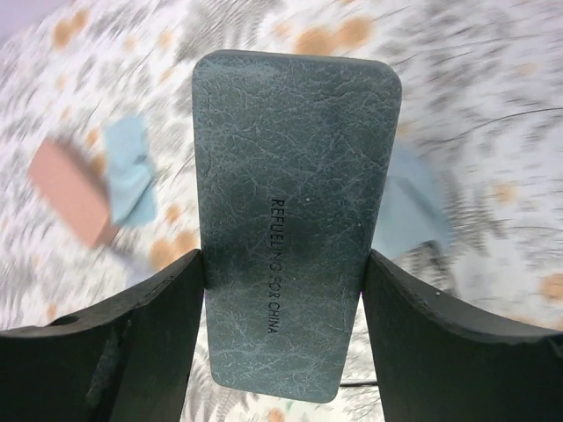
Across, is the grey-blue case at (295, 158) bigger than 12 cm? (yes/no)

no

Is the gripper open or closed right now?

Closed around an object

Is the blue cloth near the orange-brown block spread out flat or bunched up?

It looks bunched up in the middle.

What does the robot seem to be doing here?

Holding up a dark rectangular item

